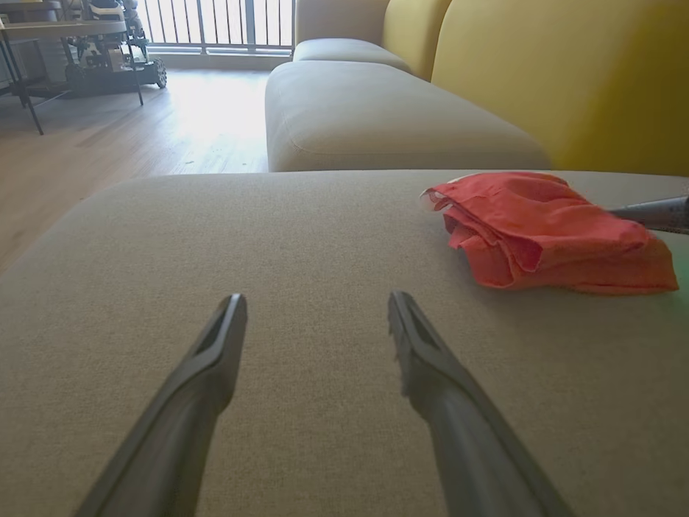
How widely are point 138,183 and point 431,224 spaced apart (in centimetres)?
37.0

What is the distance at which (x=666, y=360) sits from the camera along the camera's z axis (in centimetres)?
25.1

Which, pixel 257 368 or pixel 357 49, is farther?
pixel 357 49

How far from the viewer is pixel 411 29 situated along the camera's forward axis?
1.835 metres

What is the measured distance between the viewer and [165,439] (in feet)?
0.191

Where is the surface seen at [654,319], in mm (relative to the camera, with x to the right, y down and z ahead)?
(228, 45, 279)

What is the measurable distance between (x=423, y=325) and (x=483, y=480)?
0.037 meters

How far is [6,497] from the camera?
0.155 meters

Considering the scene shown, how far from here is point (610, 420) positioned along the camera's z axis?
218mm

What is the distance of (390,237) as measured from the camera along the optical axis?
1.107ft

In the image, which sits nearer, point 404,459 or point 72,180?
point 404,459

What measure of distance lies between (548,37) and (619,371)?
880mm

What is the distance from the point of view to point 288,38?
3.443 m

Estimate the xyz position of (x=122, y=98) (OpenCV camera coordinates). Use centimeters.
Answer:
(-150.3, -108.8, 227.5)

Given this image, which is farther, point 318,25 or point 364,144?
point 318,25

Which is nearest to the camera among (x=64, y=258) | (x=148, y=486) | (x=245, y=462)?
(x=148, y=486)

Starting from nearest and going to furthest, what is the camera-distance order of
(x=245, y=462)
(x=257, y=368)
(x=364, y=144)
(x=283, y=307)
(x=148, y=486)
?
(x=148, y=486), (x=245, y=462), (x=257, y=368), (x=283, y=307), (x=364, y=144)

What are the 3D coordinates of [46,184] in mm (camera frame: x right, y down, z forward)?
(-1108, -274, 1224)

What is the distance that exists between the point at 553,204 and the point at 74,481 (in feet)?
1.185

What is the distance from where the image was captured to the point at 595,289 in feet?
0.944

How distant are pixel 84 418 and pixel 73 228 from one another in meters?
0.248

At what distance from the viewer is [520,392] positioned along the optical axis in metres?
0.225

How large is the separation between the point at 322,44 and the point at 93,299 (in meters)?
2.241
